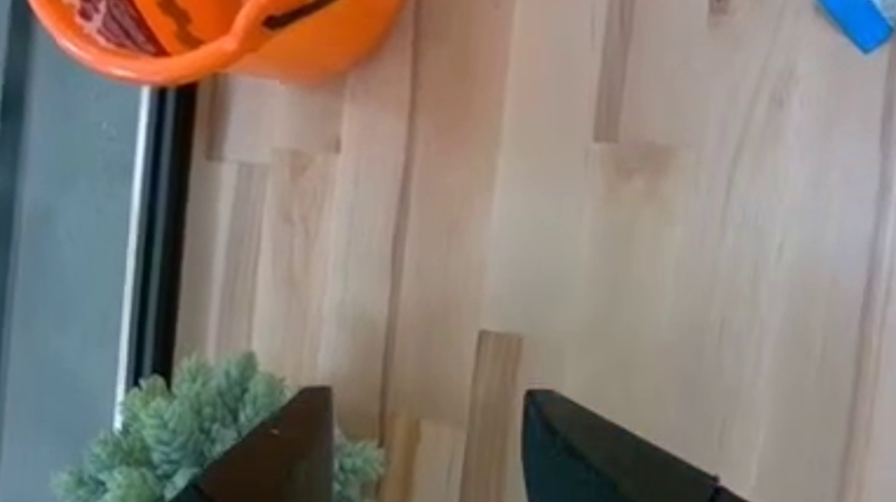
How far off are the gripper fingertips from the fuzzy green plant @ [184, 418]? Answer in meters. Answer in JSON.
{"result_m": 0.220}
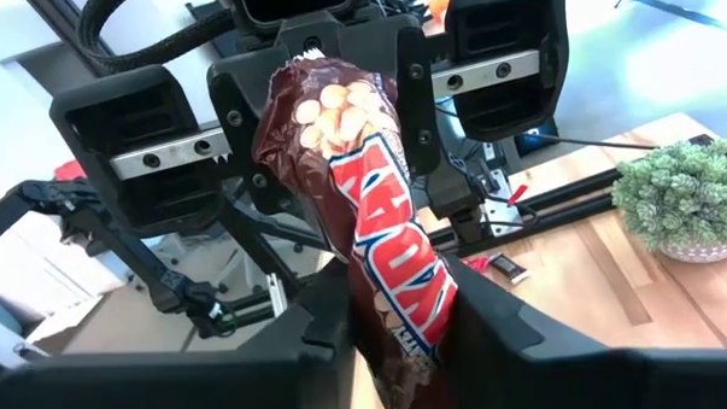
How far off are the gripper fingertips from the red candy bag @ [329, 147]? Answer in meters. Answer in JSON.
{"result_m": 0.043}
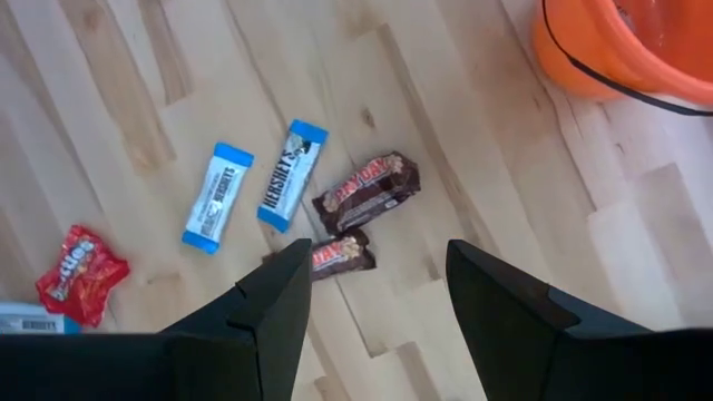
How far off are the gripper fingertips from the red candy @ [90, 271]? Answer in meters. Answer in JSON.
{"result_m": 0.325}
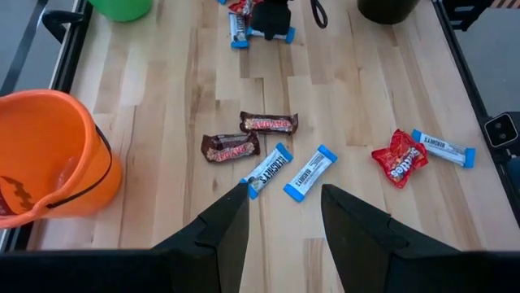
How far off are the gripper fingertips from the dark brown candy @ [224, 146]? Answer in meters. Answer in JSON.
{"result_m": 0.316}
